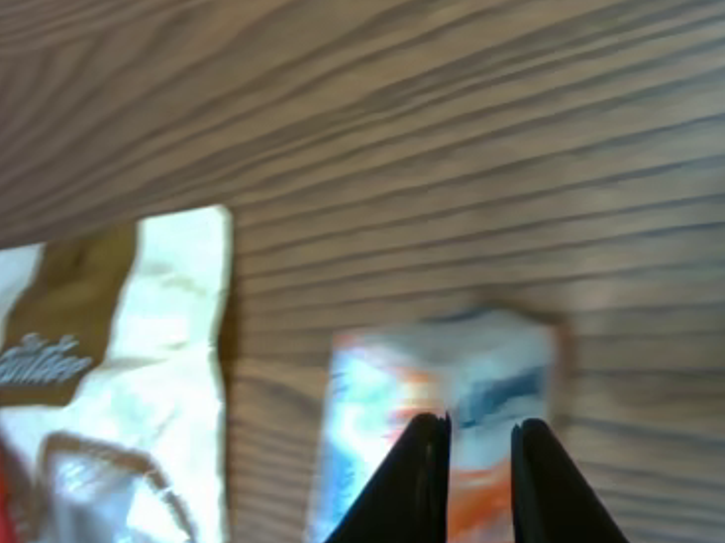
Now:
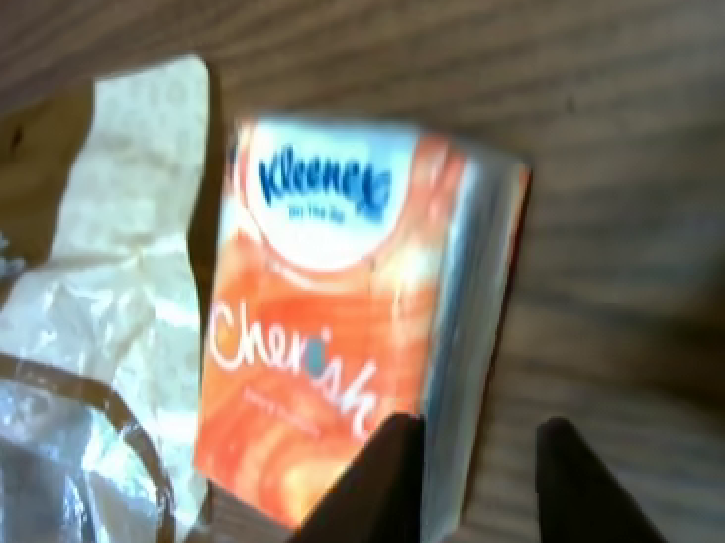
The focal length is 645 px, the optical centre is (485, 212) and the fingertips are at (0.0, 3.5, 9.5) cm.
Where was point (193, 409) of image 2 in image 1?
[216, 475]
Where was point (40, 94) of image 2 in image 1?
[96, 222]
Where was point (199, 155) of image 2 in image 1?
[222, 281]
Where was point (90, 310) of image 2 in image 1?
[139, 400]
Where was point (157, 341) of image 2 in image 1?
[189, 423]
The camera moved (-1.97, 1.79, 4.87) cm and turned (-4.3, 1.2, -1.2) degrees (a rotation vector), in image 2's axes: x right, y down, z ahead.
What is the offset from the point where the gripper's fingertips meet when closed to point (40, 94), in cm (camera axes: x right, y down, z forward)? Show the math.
Match in image 1: (96, 222)
Lens distortion: small
With the camera's turn undone = (96, 222) rotated by (4.3, -1.2, 1.2) degrees = (77, 165)
Shift in y = 165 − 94 = 71 px
Pixels from centre = 165 − 212 = -47 px
Depth = (focal length × move down − pixels from centre × move ahead) / shift = (645 × 1.79 − (-47) × 4.87) / 71 = (1154.55 − (-228.89)) / 71 = 1383.44 / 71 = 19.5 cm
Right of the camera ≈ -13.7 cm
Down from the camera ≈ -3.6 cm
Offset = (right, down, depth) − fingertips = (-13.7, -3.6, 19.5) − (0.0, 3.5, 9.5) = (-13.7, -7.1, 10.0) cm
Would the fingertips close on that exact spot? no
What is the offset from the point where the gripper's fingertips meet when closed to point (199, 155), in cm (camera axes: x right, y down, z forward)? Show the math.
Match in image 1: (222, 281)
Lens distortion: small
With the camera's turn undone = (222, 281) rotated by (4.3, -1.2, 1.2) degrees = (207, 227)
Shift in y = 227 − 155 = 72 px
Pixels from centre = 227 − 212 = 15 px
Depth = (focal length × move down − pixels from centre × move ahead) / shift = (645 × 1.79 − 15 × 4.87) / 72 = (1154.55 − 73.05) / 72 = 1081.5 / 72 = 15.0 cm
Right of the camera = (x − centre x) × depth / focal length = (199 − 485) × 15.0 / 645 = -6.7 cm
Down from the camera = (y − centre y) × depth / focal length = (155 − 212) × 15.0 / 645 = -1.3 cm
Offset = (right, down, depth) − fingertips = (-6.7, -1.3, 15.0) − (0.0, 3.5, 9.5) = (-6.7, -4.8, 5.5) cm
Would the fingertips close on that exact spot? no
